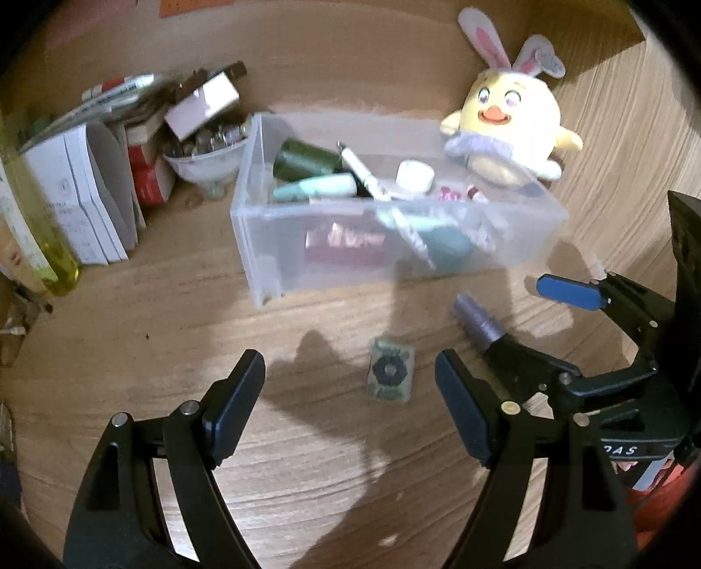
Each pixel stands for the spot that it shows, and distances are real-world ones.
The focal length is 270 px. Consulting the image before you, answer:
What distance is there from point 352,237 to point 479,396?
0.344 ft

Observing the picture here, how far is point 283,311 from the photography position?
17.4 cm

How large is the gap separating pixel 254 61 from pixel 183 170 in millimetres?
157

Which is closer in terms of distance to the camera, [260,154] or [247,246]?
[247,246]

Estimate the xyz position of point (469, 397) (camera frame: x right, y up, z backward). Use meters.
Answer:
(0.039, -0.038, -0.077)

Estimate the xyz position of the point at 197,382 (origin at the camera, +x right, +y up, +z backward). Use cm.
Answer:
(-9.2, -6.0, -13.5)

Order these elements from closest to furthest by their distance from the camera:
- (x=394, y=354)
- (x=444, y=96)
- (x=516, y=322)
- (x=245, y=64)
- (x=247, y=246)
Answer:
(x=247, y=246), (x=394, y=354), (x=516, y=322), (x=245, y=64), (x=444, y=96)

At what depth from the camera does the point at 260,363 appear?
106mm

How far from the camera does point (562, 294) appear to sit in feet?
0.508

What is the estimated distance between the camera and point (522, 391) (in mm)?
121

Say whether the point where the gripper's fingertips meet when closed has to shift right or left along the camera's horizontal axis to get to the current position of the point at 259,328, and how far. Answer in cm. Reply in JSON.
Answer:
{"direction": "left", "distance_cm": 5.8}

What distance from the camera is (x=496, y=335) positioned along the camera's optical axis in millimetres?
153

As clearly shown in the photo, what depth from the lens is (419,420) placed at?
0.450 feet

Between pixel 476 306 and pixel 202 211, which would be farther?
pixel 202 211

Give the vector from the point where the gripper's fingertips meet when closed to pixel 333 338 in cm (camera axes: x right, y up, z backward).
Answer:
(-1.0, 0.0, -3.6)

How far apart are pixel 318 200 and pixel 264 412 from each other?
0.477 feet

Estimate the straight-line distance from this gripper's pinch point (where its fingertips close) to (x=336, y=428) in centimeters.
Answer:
4.5

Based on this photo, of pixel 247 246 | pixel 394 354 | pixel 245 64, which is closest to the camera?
pixel 247 246

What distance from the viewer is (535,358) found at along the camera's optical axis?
4.30 inches

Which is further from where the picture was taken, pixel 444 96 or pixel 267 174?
pixel 444 96

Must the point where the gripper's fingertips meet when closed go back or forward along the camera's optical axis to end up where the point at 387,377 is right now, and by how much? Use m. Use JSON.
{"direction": "forward", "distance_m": 0.021}

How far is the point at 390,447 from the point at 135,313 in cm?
19.8

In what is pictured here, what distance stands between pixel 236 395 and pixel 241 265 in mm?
134

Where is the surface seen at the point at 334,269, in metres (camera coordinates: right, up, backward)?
(-0.010, 0.008, -0.171)

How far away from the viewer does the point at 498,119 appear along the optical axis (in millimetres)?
255

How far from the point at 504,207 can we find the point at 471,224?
2.7cm

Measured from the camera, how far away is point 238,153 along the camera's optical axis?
223mm
